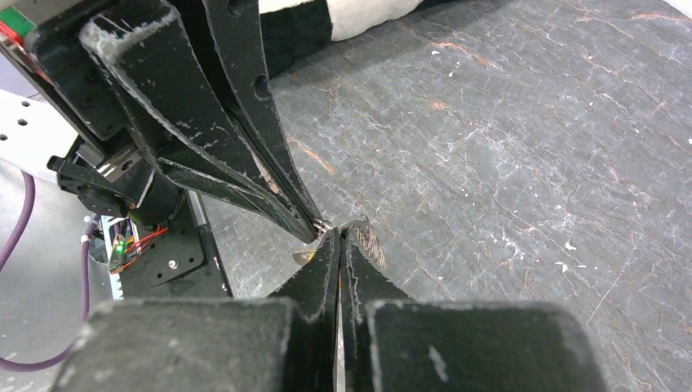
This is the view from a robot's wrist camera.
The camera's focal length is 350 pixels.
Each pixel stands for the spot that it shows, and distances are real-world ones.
Can you estimate how far the spot at pixel 293,226 is from the spot at pixel 306,82?
392 mm
Report the depth value at the spot at pixel 306,82.
513 mm
Next, the distance between the spot at pixel 436,30 and the spot at pixel 670,274.
415 mm
Of the spot at pixel 177,319 and the spot at pixel 139,129, which sits deeper in the scene?
the spot at pixel 139,129
Tell me the distance between the spot at pixel 244,203 and the spot at pixel 177,319.
145 mm
